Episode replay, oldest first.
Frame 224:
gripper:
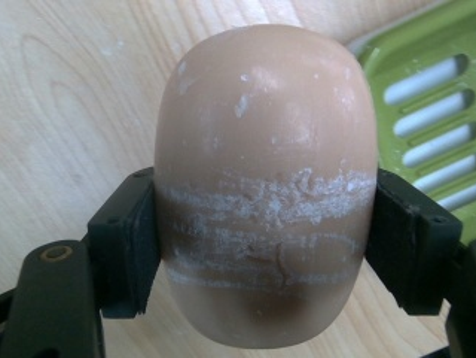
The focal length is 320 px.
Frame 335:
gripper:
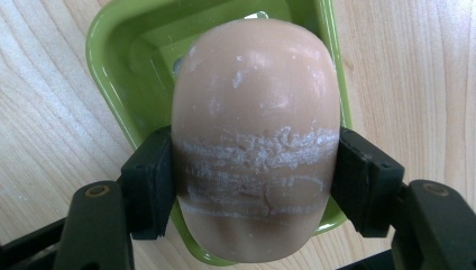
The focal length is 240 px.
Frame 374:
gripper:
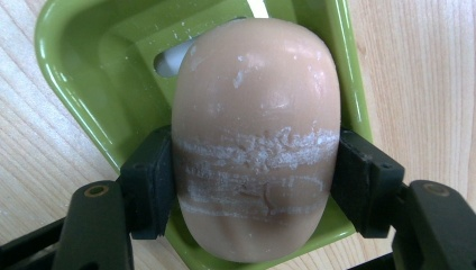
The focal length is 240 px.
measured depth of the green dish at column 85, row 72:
8.2 centimeters
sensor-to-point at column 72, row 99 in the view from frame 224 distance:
15.3 centimeters
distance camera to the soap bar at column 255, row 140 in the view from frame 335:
7.2 centimeters
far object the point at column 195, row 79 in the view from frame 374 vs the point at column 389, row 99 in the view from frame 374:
The point at column 389, row 99 in the view from frame 374
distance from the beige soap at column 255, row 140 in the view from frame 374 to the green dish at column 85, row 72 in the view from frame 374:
6.2 centimeters
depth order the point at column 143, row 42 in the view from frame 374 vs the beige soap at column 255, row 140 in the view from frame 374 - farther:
The point at column 143, row 42 in the view from frame 374
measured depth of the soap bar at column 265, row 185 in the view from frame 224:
7.3 centimeters
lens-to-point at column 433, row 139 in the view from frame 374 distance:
14.6 centimeters
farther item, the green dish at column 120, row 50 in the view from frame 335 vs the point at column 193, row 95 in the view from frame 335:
The green dish at column 120, row 50 in the view from frame 335
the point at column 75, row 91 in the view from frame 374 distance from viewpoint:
7.6 centimeters
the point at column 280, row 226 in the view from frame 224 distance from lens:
7.5 centimeters
